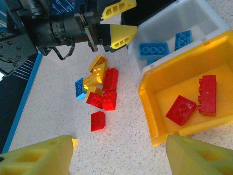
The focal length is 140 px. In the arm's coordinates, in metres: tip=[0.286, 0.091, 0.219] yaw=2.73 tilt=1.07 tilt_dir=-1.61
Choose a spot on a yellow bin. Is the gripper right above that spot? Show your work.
Yellow bin: at (147, 102)
Spot straight below the gripper: (186, 155)
Offset right in the image ≈ -0.039 m
Offset up in the image ≈ 0.092 m
Image right, in the arm's axes = (cos(yaw), sin(yaw)) = (cos(2.73), sin(2.73)) = (-0.916, 0.400)
Image up, in the arm's axes = (-sin(yaw), cos(yaw)) = (-0.400, -0.916)
Move = offset right × image right + offset up × image up = -0.039 × (-0.916, 0.400) + 0.092 × (-0.400, -0.916) = (-0.001, -0.100) m
Goal = tip + move = (0.286, 0.091) + (-0.001, -0.100) = (0.285, -0.009) m
Distance to move = √((-0.001)² + (-0.100)²) = 0.100 m
Lined up (within 0.02 m)? 0.100 ≥ 0.02, so no
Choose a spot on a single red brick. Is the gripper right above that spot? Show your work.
Single red brick: at (97, 120)
Spot straight below the gripper: (186, 155)
Offset right in the image ≈ -0.186 m
Offset up in the image ≈ 0.087 m
Image right, in the arm's axes = (cos(yaw), sin(yaw)) = (cos(2.73), sin(2.73)) = (-0.916, 0.400)
Image up, in the arm's axes = (-sin(yaw), cos(yaw)) = (-0.400, -0.916)
Move = offset right × image right + offset up × image up = -0.186 × (-0.916, 0.400) + 0.087 × (-0.400, -0.916) = (0.136, -0.154) m
Goal = tip + move = (0.286, 0.091) + (0.136, -0.154) = (0.422, -0.063) m
Distance to move = √(0.136² + (-0.154)²) = 0.205 m
Lined up (within 0.02 m)? 0.205 ≥ 0.02, so no
